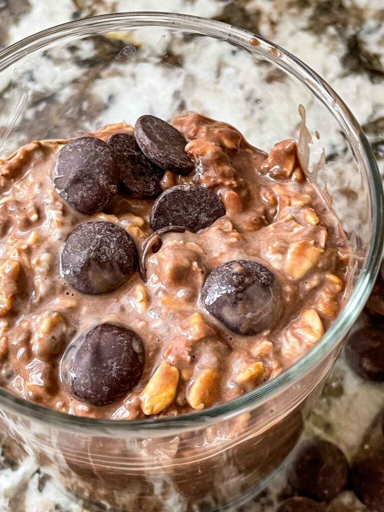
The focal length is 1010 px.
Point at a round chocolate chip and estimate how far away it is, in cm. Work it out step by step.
Position in the image: (103, 364)
Edges: (71, 390), (137, 335)
Size in the image = √((137 - 71)² + (390 - 335)²) = 86 px
Real size ≈ 1.5 cm
Distance = focal length × real size / size in the image = 1010 × 1.5 / 86 = 17.6 cm
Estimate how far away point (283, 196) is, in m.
0.21
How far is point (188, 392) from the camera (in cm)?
17.4
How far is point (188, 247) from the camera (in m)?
0.19
